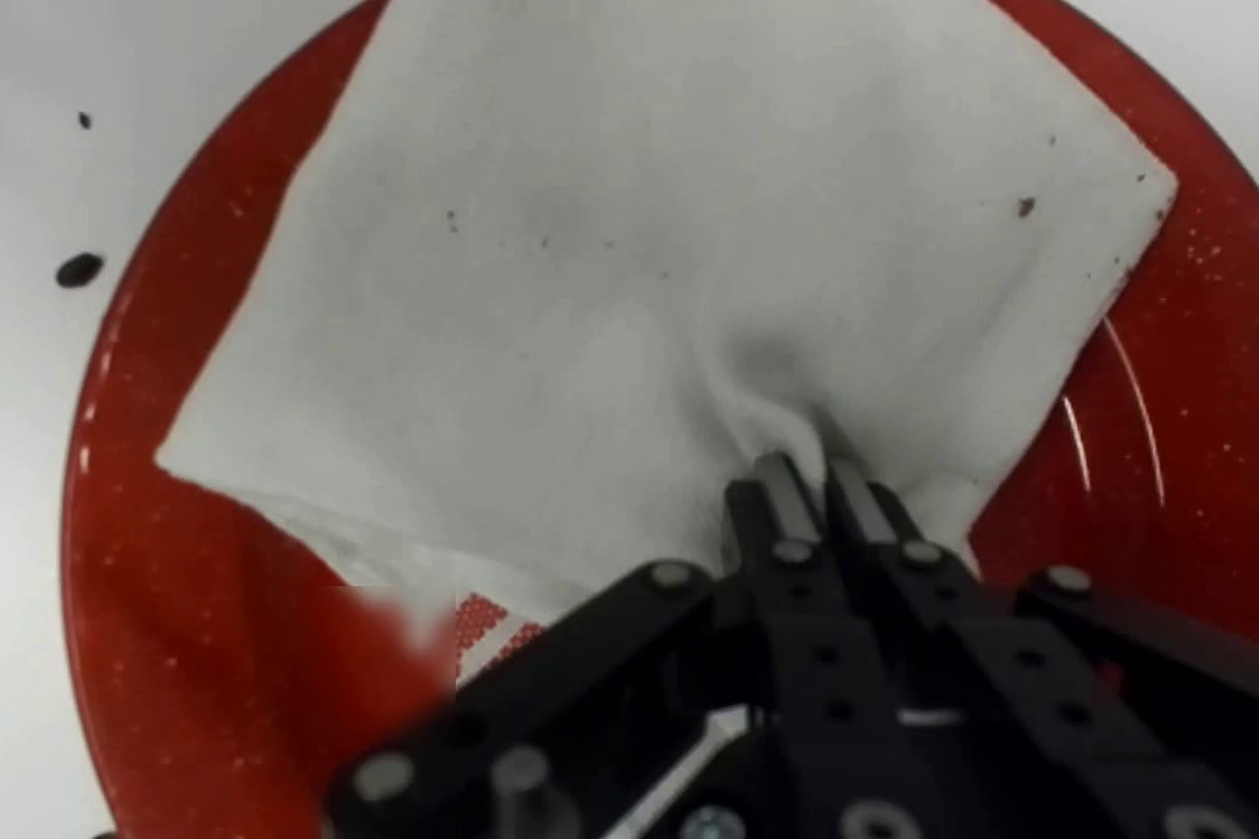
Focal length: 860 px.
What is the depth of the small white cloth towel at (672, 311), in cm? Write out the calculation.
True span ≈ 17.4 cm
Edge pixels: (239, 311), (1104, 311)
Apparent span = 1104 − 239 = 865 px
Depth = focal length × true span / apparent span = 860 × 17.4 / 865 = 17.3 cm
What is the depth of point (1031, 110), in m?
0.170
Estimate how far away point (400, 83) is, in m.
0.169
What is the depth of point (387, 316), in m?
0.175
